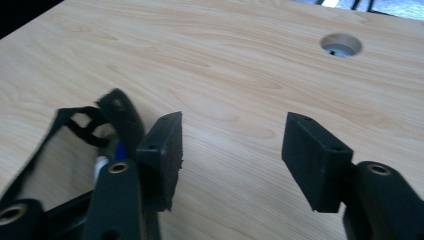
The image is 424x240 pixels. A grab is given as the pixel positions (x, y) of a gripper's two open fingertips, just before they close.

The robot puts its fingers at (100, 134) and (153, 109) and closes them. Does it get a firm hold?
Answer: Yes

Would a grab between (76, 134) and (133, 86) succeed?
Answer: No

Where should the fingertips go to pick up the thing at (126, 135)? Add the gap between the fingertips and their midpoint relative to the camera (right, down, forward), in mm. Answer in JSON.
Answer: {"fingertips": [[109, 142], [153, 114]], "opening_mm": 47, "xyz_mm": [-74, 8, 202]}

